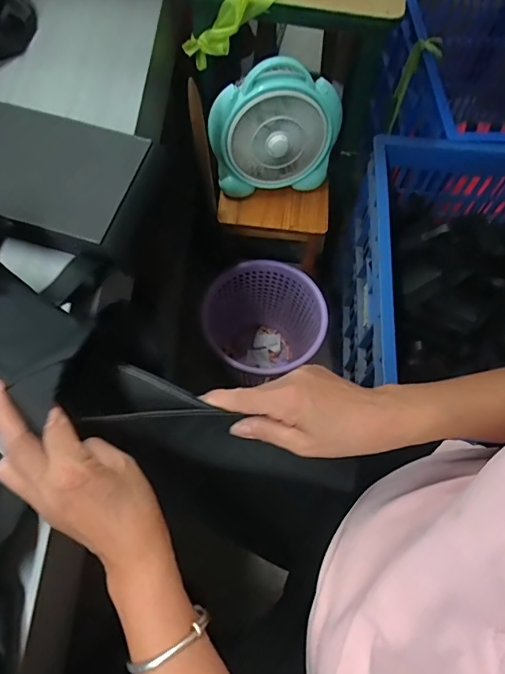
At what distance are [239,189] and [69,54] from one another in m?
0.370

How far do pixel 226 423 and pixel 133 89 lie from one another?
0.491m

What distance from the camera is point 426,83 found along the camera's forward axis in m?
1.028

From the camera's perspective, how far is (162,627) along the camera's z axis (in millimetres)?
313

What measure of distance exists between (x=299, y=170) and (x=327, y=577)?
75.2 centimetres

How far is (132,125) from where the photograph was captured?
0.595 meters

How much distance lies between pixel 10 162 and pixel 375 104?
115.3 cm

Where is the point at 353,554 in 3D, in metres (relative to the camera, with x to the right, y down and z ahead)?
(0.090, 0.193, 0.407)

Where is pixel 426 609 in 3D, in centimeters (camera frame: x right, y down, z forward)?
(10.8, 16.9, 28.4)

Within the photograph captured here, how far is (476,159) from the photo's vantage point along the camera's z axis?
97.6 cm

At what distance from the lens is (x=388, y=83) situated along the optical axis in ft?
4.142

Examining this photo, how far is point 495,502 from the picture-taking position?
27.0 cm

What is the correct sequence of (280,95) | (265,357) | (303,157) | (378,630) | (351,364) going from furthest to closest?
(265,357), (351,364), (303,157), (280,95), (378,630)

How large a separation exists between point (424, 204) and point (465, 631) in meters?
0.965

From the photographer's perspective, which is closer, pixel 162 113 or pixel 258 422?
pixel 258 422

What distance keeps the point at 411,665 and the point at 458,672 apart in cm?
3.6

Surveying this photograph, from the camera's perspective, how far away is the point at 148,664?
12.09 inches

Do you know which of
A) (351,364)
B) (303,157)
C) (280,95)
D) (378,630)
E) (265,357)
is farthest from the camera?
(265,357)

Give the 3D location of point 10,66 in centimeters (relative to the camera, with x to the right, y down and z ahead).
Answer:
(-33.0, -36.9, 62.7)

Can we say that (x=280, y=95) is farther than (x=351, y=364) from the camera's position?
No

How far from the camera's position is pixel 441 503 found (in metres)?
0.355

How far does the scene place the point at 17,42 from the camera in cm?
63.1
